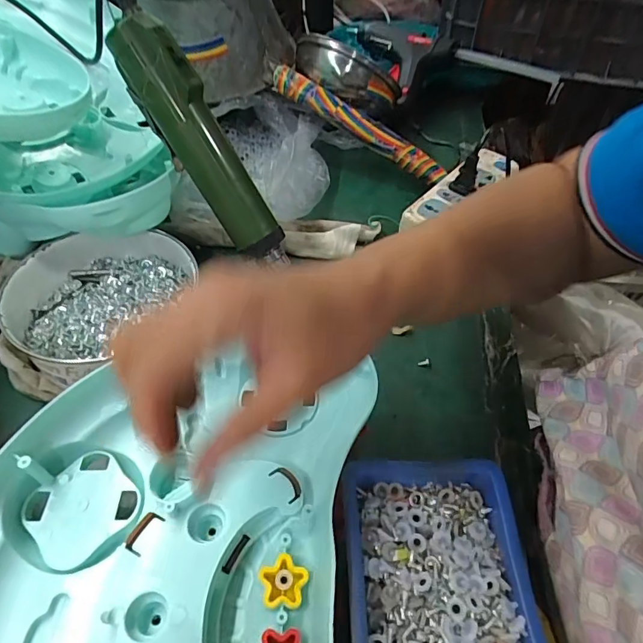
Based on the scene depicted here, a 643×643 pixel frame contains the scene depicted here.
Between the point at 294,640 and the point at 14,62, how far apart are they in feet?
1.44

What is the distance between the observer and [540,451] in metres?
0.30

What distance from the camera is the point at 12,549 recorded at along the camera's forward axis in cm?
24.7

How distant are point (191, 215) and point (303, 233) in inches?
4.19

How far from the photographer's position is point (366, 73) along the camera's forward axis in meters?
0.45

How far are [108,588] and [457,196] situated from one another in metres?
0.42

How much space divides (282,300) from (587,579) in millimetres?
200

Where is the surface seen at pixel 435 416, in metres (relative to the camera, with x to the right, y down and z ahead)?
(0.088, 0.073, 0.355)

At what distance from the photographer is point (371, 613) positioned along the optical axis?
0.24 metres

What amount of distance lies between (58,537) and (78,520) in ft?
0.04

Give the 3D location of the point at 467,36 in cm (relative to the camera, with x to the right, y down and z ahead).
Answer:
(15.6, -30.5, 49.2)

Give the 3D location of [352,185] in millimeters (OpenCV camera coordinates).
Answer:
(34, -149, 506)

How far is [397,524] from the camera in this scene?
0.843ft

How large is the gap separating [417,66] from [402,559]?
0.51 meters

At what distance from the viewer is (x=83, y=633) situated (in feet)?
0.75

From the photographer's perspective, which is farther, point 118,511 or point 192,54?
point 192,54

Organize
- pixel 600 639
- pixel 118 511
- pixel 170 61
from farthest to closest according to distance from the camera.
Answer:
pixel 170 61
pixel 118 511
pixel 600 639

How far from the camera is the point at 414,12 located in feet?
1.87

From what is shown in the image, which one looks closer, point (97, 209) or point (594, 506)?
point (594, 506)

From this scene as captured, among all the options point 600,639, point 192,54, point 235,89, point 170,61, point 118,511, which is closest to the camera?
point 600,639

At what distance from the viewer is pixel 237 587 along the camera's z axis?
0.871 feet

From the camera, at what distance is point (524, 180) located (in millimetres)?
305

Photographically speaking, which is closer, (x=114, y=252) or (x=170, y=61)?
(x=170, y=61)
